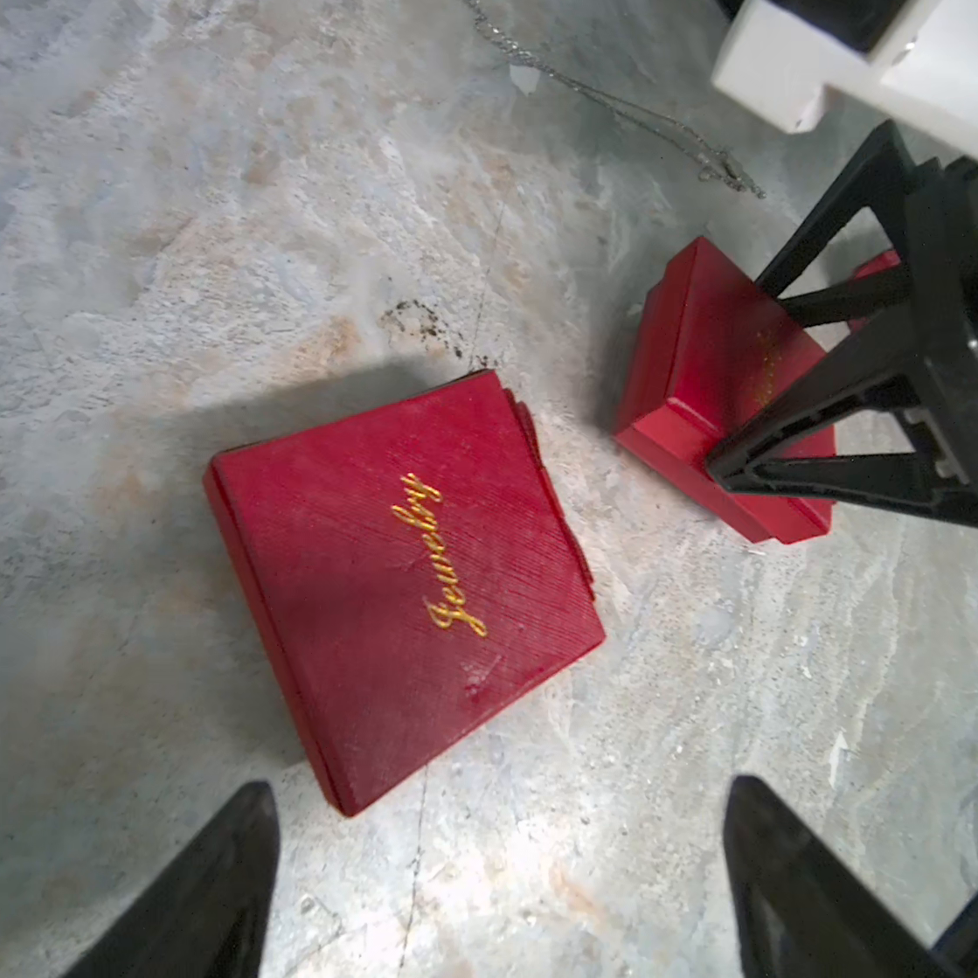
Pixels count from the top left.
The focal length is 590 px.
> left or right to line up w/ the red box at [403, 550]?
Left!
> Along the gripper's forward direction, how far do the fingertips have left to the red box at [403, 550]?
2.6 inches or so.
